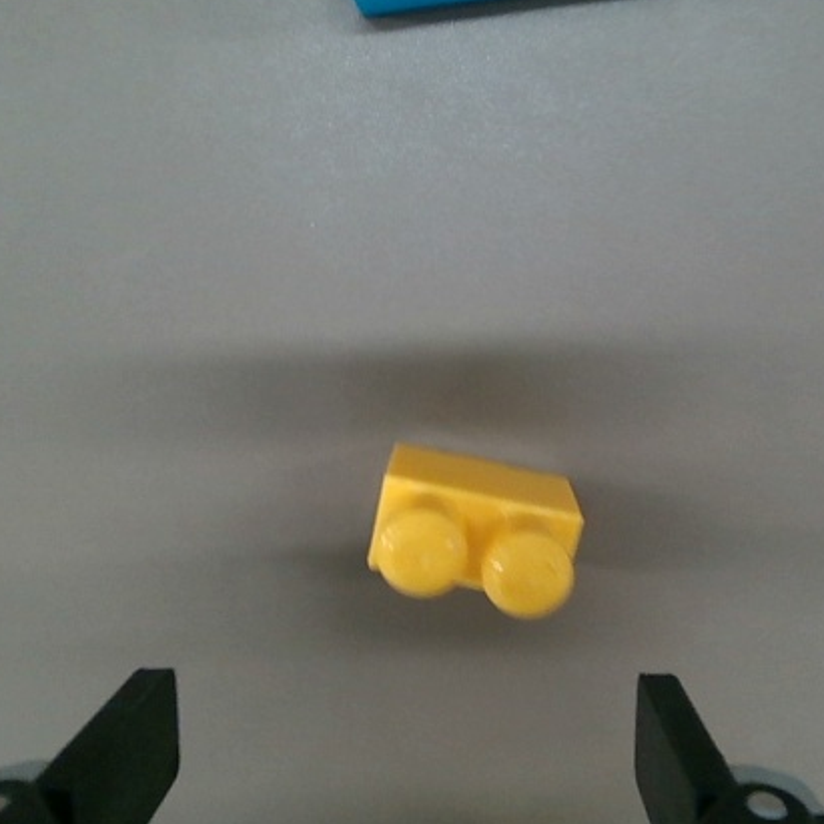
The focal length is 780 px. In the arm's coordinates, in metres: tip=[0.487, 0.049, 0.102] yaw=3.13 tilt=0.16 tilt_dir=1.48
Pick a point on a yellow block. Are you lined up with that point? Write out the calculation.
Yellow block: pixel (464, 522)
Where the gripper would land: (426, 554)
Error right in the image ≈ 0.011 m
Error up in the image ≈ 0.006 m
Image right, in the arm's axes = (cos(yaw), sin(yaw)) = (cos(3.13), sin(3.13)) = (-1.000, 0.012)
Image up, in the arm's axes = (-sin(yaw), cos(yaw)) = (-0.012, -1.000)
Move = error right · image right + error up · image up = 0.011 · (-1.000, 0.012) + 0.006 · (-0.012, -1.000) = (-0.011, -0.006) m
Goal = tip + move = (0.487, 0.049) + (-0.011, -0.006) = (0.476, 0.043) m
Distance to move = √((-0.011)² + (-0.006)²) = 0.013 m
Lined up (within 0.02 m)? 0.013 < 0.02, so yes
